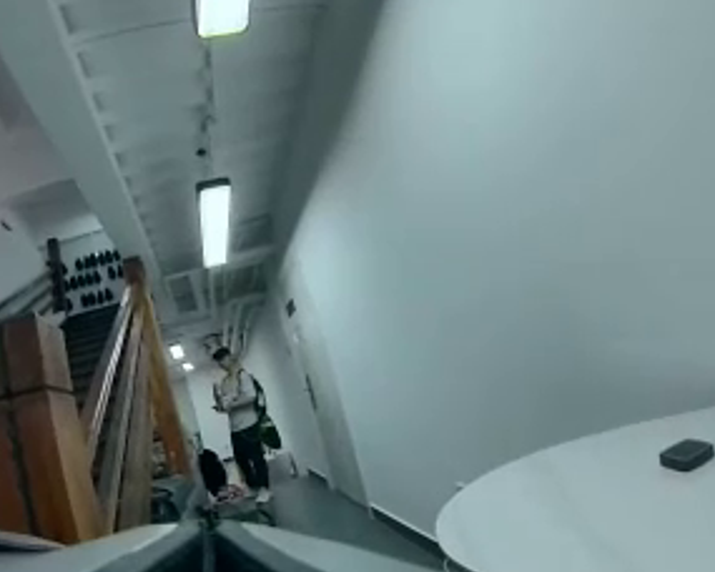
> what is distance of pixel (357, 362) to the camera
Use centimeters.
245.6 cm
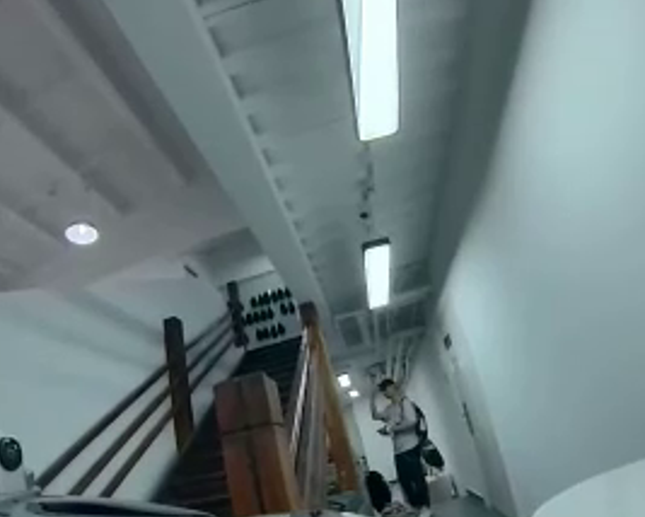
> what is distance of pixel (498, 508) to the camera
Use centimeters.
286.7 cm
